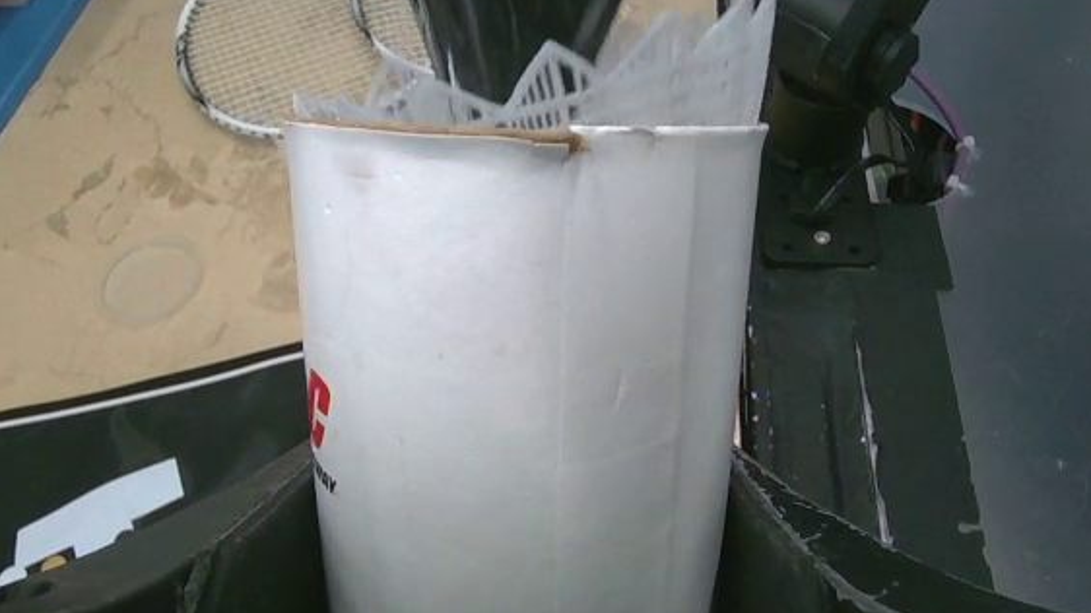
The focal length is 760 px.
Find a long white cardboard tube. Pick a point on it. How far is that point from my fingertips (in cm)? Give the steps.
Where the fingertips would meet: pixel (527, 453), depth ≈ 14.8 cm
Long white cardboard tube: pixel (521, 441), depth ≈ 8.2 cm
Ahead = object depth − fingertip depth = 8.2 − 14.8 = -6.6 cm
Right of the fingertips ≈ 0.3 cm
Down from the fingertips ≈ -1.2 cm
Distance = √(ahead² + right² + down²) = √((-6.6)² + 0.3² + (-1.2)²) = 6.7 cm
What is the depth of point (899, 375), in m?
0.421
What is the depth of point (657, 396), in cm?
8.5
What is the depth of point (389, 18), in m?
0.600
